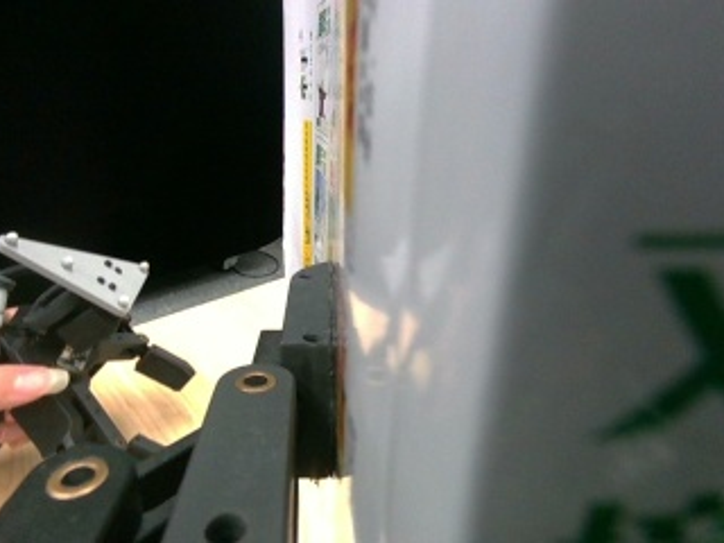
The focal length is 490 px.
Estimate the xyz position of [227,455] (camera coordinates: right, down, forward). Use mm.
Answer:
(-18, 25, 65)

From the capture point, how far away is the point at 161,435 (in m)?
0.36

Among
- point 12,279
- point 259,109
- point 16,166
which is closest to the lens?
point 12,279

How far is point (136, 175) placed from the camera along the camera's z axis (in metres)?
1.31

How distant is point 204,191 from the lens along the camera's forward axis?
1.49 metres

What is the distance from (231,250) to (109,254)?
1.347 ft

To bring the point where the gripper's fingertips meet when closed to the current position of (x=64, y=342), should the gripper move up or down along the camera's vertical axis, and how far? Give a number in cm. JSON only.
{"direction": "down", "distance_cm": 3.5}

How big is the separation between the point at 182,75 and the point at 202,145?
205 millimetres

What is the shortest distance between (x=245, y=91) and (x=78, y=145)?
48.8 centimetres

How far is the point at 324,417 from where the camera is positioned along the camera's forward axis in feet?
0.29

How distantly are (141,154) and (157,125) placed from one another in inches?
3.56

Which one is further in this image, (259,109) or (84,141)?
(259,109)

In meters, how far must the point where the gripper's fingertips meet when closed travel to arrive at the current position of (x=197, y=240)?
1.54

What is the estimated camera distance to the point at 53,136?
3.692 feet

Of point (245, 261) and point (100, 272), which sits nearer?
point (100, 272)

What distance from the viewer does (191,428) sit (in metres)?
0.37

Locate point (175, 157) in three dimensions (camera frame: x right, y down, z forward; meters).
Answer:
(-0.532, -0.325, 1.368)

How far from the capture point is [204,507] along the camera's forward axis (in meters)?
0.06

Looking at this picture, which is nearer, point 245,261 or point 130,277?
point 130,277

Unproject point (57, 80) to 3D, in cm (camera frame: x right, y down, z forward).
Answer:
(-69.8, -43.9, 108.0)

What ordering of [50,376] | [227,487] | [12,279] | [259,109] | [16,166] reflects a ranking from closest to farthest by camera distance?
[227,487], [50,376], [12,279], [16,166], [259,109]

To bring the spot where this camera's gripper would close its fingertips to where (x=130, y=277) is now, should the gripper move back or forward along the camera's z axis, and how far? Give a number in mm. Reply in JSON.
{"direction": "forward", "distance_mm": 177}

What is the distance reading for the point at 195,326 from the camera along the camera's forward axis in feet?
1.59

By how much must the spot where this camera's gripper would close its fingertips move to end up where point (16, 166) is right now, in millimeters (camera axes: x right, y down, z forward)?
(-811, -253, 986)

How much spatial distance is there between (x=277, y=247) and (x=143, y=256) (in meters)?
0.51

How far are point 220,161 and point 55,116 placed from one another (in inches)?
18.38

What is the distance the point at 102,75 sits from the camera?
3.748 feet
